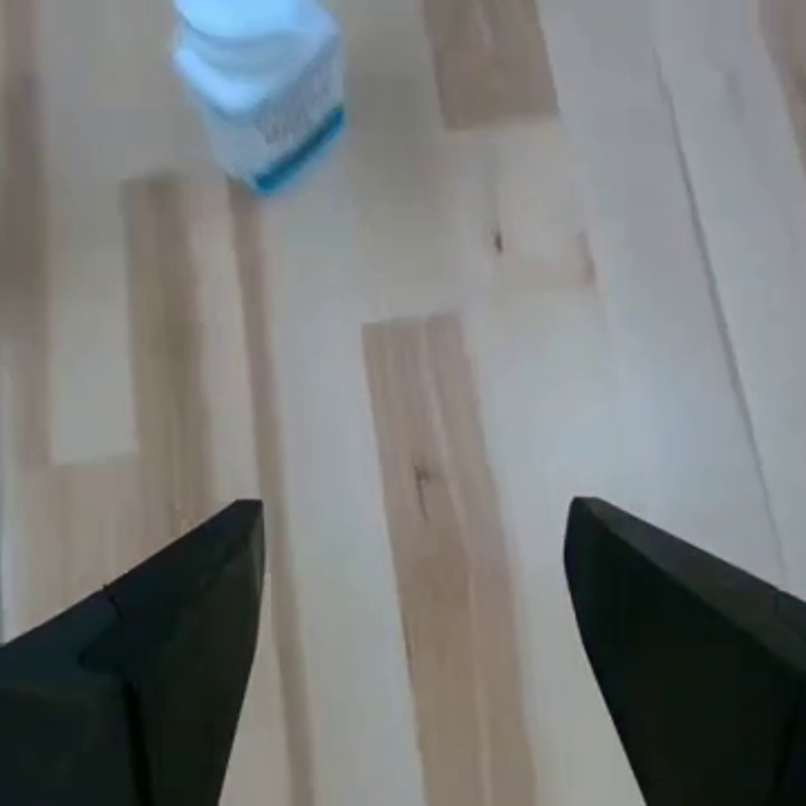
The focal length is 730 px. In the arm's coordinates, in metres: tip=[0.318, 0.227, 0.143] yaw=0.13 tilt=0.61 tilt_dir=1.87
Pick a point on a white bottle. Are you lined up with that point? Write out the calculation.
White bottle: pixel (256, 45)
Spot straight below the gripper: (429, 566)
Error right in the image ≈ -0.046 m
Error up in the image ≈ 0.145 m
Image right, in the arm's axes = (cos(yaw), sin(yaw)) = (cos(0.13), sin(0.13)) = (0.992, 0.130)
Image up, in the arm's axes = (-sin(yaw), cos(yaw)) = (-0.130, 0.992)
Move = error right * image right + error up * image up = -0.046 * (0.992, 0.130) + 0.145 * (-0.130, 0.992) = (-0.064, 0.138) m
New position = tip + move = (0.318, 0.227) + (-0.064, 0.138) = (0.254, 0.365) m
Length of the move = sqrt((-0.064)^2 + 0.138^2) = 0.152 m
Lined up (within 0.02 m)? 0.152 >= 0.02, so no
